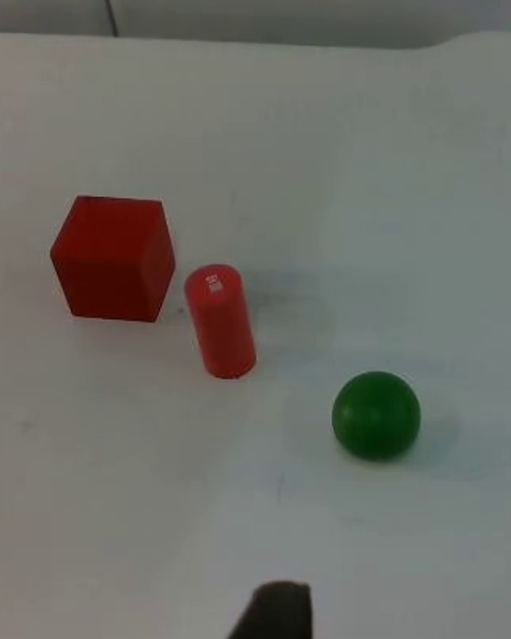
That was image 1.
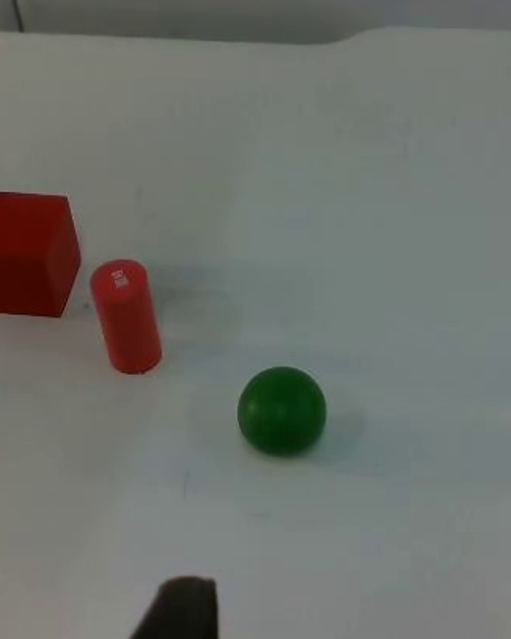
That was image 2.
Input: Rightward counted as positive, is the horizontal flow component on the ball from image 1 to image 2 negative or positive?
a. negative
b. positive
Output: a
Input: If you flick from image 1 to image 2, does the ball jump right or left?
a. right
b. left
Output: b
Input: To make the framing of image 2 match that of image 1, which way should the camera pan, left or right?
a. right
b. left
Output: b
